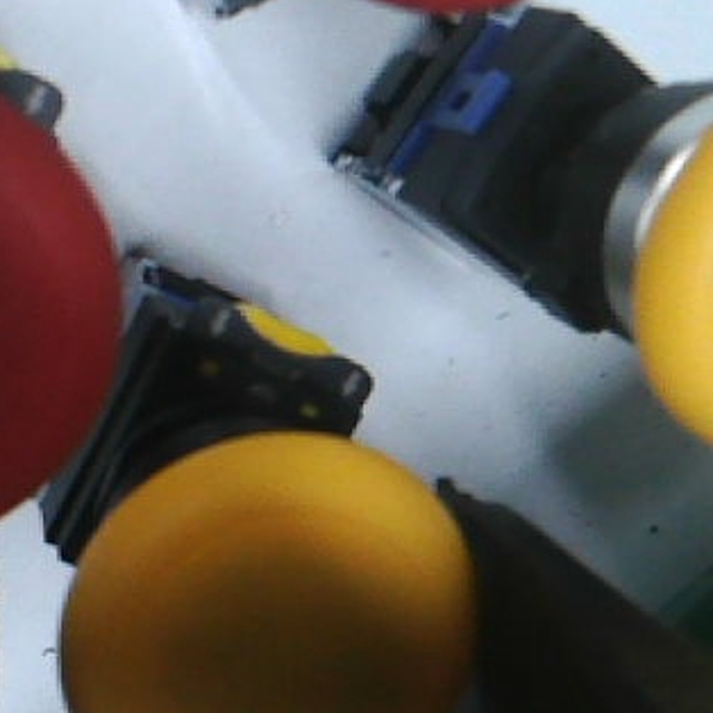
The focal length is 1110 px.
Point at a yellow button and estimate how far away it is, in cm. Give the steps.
Position in the image: (266, 648)
Edges: (62, 633), (471, 633)
Size in pixels = 471 - 62 = 409 px
Physical size ≈ 3.8 cm
Distance from the camera = focal length · physical size / size in pixels = 1110 · 3.8 / 409 = 10.3 cm
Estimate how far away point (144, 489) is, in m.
0.10
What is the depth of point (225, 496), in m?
0.10
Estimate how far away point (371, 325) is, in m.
0.18
